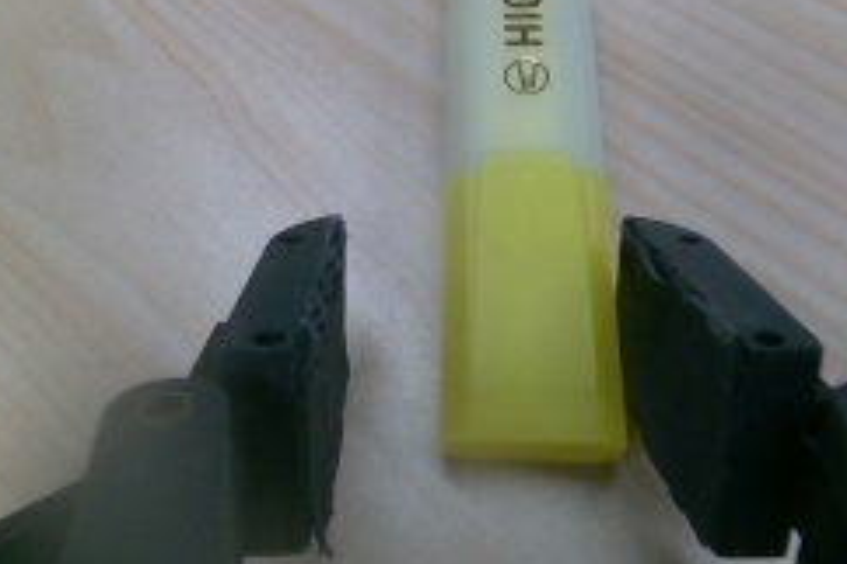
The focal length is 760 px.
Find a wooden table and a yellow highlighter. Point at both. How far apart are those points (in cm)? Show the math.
Wooden table: pixel (26, 40), depth ≈ 15.0 cm
Yellow highlighter: pixel (526, 166), depth ≈ 11.1 cm
Difference across the image ≈ 9.8 cm
Depth difference = 15.0 - 11.1 = 3.9 cm
Total distance = √(difference across the image² + depth difference²) = √(9.8² + 3.9²) = 10.5 cm
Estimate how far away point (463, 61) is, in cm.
12.5
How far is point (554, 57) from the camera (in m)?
0.120
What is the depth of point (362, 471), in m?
0.105
